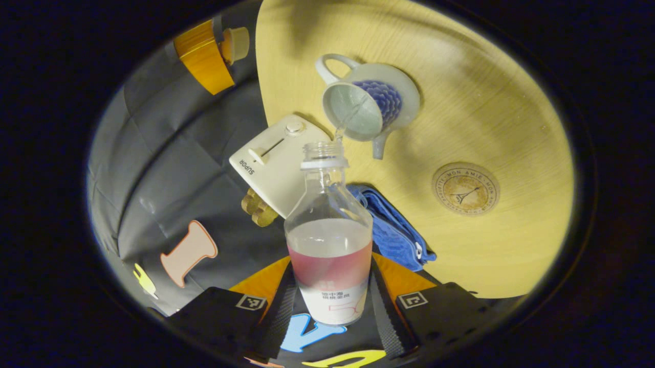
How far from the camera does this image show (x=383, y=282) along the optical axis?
8.6 centimetres

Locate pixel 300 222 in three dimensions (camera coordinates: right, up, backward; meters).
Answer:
(-0.017, -0.024, -0.095)

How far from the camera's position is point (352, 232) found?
0.091m

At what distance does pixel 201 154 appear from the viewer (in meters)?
0.405

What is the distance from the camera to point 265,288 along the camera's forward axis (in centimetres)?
8.0

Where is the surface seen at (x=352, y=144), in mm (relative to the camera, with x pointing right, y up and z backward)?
(46, 97, -310)

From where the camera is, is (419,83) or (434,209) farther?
(434,209)

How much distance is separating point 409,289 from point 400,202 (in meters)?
0.286

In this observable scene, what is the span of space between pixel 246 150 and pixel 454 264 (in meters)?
0.668

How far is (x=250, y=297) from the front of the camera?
6.4cm

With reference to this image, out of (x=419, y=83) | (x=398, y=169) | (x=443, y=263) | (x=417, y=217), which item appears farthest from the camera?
(x=443, y=263)

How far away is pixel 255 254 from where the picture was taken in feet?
1.239

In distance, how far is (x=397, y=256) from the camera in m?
0.430

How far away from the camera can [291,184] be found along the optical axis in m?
0.265

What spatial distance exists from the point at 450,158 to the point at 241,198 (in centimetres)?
49.1

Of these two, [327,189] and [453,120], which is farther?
[453,120]

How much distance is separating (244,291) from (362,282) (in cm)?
8.2

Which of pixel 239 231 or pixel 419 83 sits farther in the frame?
pixel 239 231

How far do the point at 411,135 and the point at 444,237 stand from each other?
0.976ft

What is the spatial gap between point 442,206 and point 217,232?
55.9 centimetres

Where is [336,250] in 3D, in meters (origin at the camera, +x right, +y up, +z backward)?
(0.004, -0.041, -0.087)

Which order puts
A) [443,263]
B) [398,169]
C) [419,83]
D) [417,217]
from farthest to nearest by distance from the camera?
[443,263], [417,217], [398,169], [419,83]

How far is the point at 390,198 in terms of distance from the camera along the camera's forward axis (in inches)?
13.78
